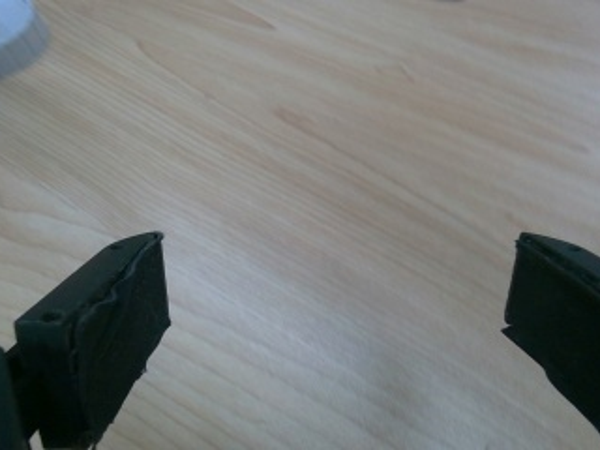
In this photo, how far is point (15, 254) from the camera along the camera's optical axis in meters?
0.161

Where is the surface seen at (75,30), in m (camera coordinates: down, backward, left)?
(-0.107, -0.224, 0.124)

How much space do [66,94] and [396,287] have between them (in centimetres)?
18.3

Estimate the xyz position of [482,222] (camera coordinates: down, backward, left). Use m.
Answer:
(-0.001, -0.177, -0.080)

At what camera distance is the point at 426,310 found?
0.516 ft

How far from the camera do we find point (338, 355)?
0.148 meters

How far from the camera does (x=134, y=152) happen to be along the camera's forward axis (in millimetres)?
186

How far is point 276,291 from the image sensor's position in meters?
0.158

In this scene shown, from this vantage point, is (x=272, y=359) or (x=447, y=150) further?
(x=447, y=150)

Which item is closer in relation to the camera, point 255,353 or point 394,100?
point 255,353

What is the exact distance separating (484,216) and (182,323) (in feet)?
0.438

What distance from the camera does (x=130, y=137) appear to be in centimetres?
19.0

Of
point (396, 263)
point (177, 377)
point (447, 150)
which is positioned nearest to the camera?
point (177, 377)

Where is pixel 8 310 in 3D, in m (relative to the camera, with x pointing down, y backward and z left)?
(0.032, -0.150, 0.108)

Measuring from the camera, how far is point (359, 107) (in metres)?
0.206

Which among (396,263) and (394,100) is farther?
(394,100)

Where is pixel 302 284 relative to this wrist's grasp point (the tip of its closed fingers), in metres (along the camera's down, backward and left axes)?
(0.017, -0.048, 0.008)

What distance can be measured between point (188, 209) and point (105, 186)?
1.51 inches

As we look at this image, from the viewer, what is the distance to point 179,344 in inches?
5.79

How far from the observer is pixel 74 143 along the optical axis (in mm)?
187

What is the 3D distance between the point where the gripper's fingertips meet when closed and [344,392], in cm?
6.0

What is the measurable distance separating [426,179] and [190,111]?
0.386 ft

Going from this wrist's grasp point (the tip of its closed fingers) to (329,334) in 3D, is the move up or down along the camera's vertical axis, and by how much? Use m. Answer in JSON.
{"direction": "down", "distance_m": 0.034}

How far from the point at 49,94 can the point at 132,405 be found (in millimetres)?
156

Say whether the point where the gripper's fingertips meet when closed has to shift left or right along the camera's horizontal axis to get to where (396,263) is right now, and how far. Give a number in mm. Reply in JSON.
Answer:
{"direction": "right", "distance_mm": 30}

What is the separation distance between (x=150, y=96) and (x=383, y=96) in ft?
0.387

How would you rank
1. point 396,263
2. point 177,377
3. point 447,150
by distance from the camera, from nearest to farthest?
point 177,377
point 396,263
point 447,150
